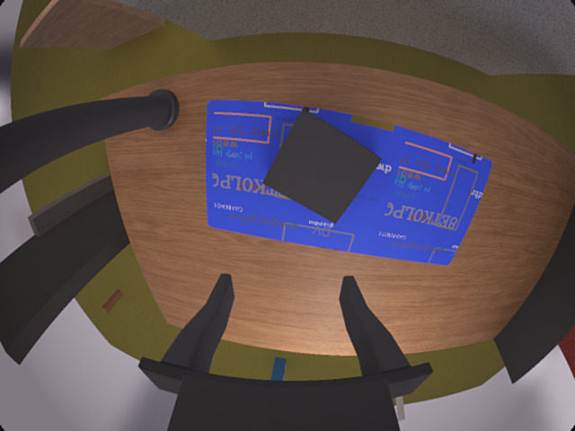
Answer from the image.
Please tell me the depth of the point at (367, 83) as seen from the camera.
Its depth is about 0.321 m.
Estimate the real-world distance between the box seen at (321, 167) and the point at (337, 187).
The distance is about 0.044 m.
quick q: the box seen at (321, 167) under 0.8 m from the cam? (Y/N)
Y
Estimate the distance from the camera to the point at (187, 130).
The depth is 0.403 m.
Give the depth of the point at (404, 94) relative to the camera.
The point at (404, 94) sits about 0.317 m away.
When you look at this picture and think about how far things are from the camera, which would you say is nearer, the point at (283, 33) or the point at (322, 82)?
Looks like the point at (322, 82).
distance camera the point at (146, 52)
I'd say 0.887 m.
